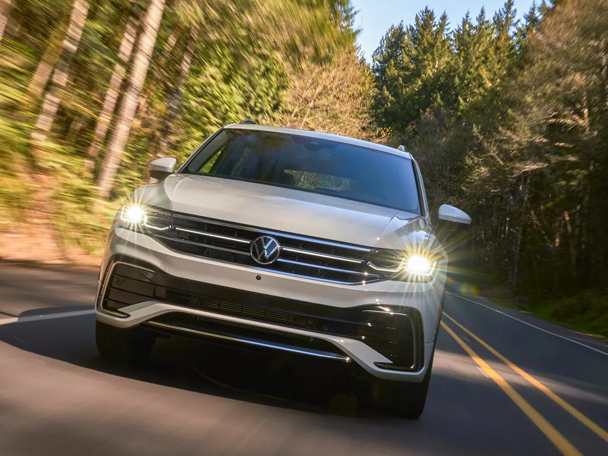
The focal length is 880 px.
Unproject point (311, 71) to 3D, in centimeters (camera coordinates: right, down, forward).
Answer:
(35, -748, 4200)

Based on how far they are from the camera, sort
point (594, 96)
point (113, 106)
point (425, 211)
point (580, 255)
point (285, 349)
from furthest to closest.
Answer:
point (580, 255)
point (594, 96)
point (113, 106)
point (425, 211)
point (285, 349)

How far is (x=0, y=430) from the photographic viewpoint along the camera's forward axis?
4.05 metres

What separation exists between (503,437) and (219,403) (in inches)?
77.5

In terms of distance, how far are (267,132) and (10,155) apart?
8407 millimetres

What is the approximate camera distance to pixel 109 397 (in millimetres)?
5029

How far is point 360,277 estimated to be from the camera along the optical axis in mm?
5255

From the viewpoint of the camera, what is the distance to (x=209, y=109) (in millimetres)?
24377

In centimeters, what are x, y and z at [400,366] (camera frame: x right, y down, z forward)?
(58, 84, 532)

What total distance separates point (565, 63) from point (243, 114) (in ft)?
42.6

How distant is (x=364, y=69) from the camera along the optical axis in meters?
67.0

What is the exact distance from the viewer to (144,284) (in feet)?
17.3

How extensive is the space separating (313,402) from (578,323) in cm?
2441

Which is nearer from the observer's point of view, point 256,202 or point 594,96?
point 256,202

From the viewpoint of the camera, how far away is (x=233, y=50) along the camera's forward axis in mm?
19162

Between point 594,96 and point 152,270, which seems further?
point 594,96

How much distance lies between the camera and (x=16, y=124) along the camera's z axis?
14.8 metres

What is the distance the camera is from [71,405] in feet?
15.4

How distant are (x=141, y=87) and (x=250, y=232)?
14.7m

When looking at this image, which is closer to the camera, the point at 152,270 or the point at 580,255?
the point at 152,270

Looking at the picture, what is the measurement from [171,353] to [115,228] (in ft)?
4.75

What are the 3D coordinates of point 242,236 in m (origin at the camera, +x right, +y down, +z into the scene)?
(-0.37, 0.05, 5.27)

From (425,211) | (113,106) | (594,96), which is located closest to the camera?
(425,211)
